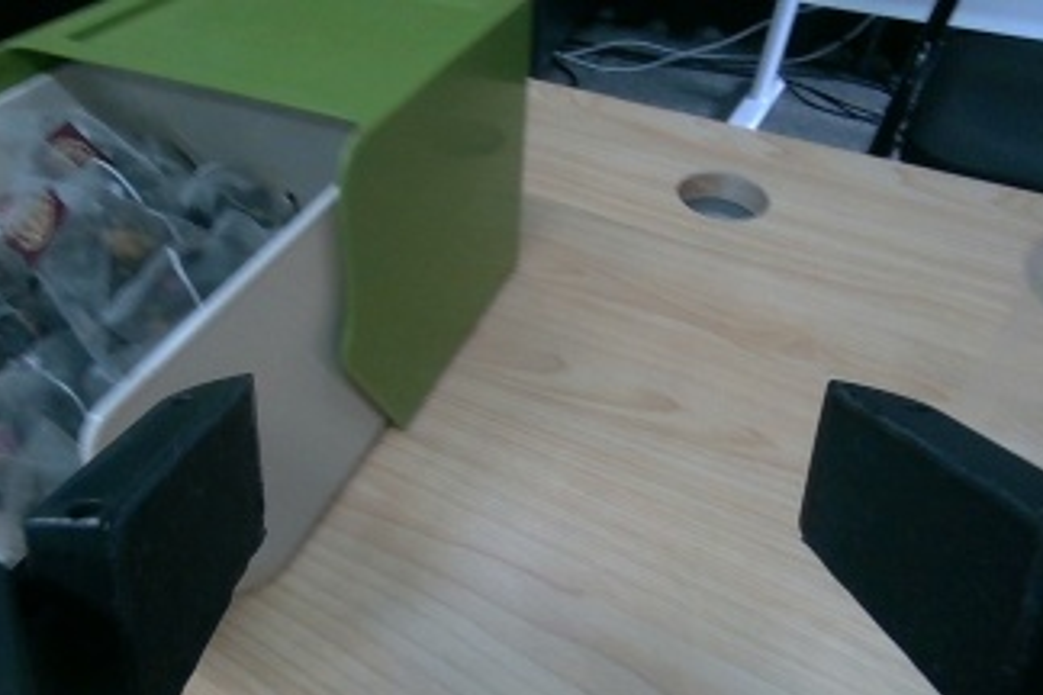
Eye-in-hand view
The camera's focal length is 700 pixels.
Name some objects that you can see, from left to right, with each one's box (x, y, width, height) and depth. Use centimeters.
clear plastic bag: [10, 187, 190, 193]; 18.1 cm
clear plastic bag: [177, 164, 122, 64]; 22.7 cm
clear plastic bag: [183, 209, 91, 90]; 20.4 cm

